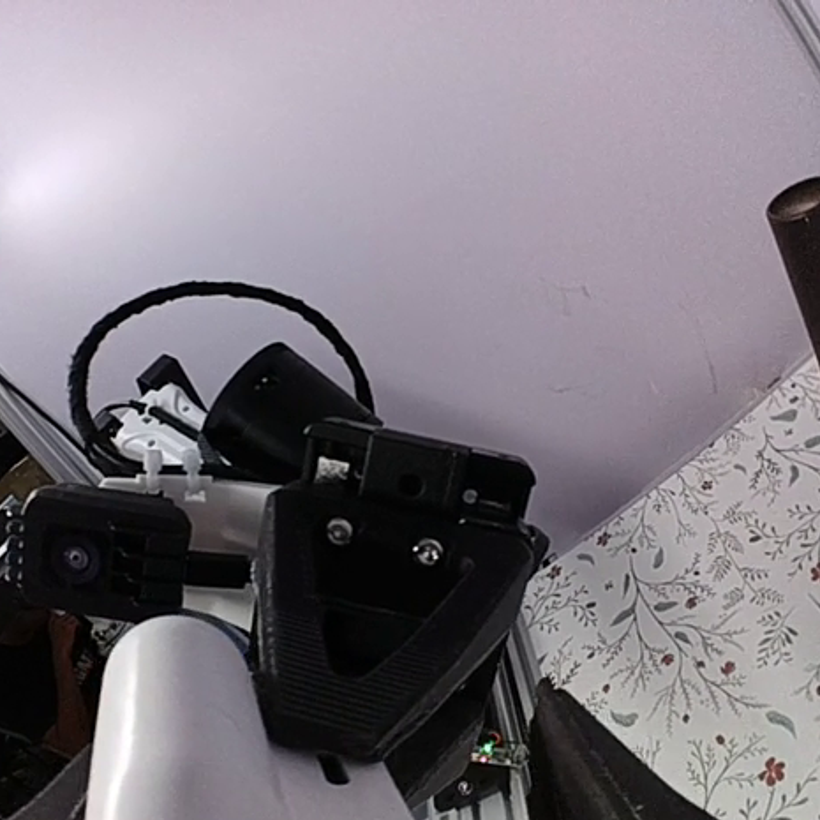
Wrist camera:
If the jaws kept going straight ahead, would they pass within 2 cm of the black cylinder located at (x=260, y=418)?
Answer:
No
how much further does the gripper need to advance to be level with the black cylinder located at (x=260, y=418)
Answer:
5.9 in
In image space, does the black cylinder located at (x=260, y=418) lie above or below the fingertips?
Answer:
Above
